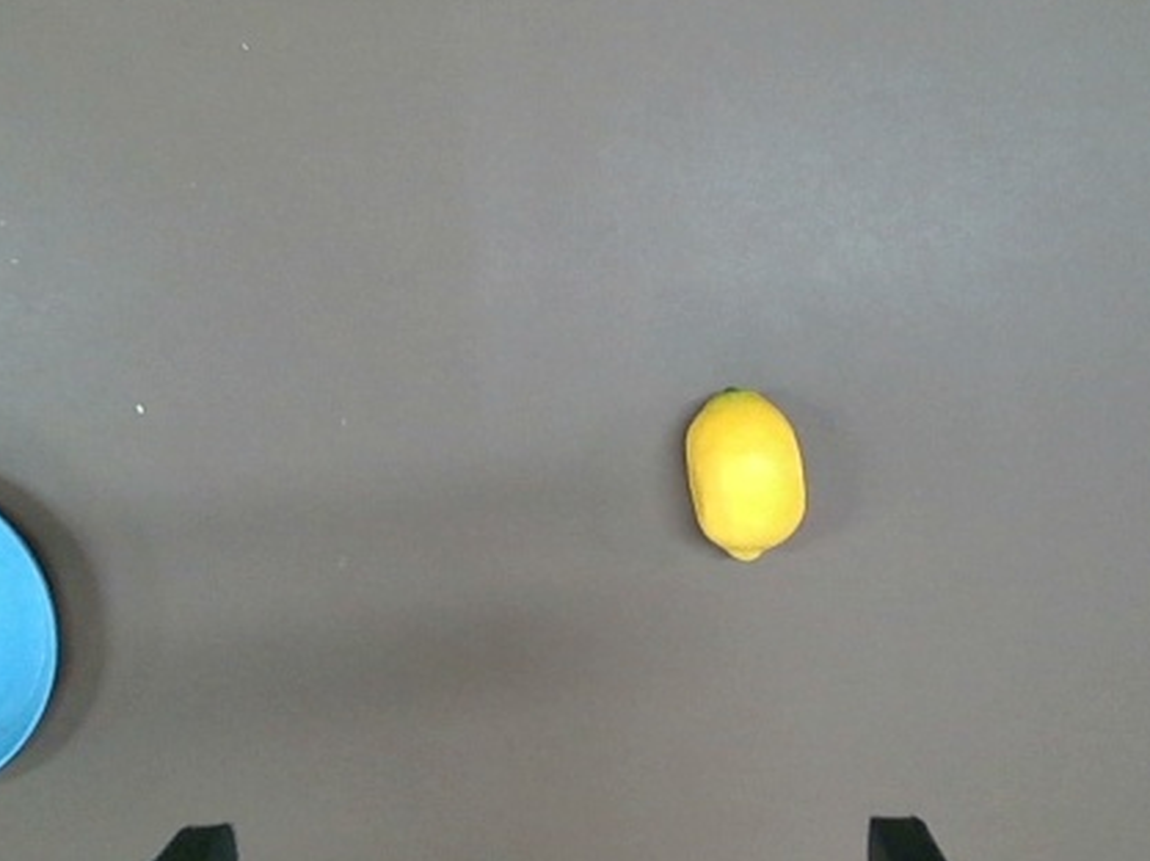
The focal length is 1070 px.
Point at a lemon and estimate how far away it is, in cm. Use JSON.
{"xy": [743, 453], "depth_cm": 55.4}
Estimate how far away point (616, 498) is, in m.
0.613
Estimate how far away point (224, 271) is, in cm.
60.2
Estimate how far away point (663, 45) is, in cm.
58.2
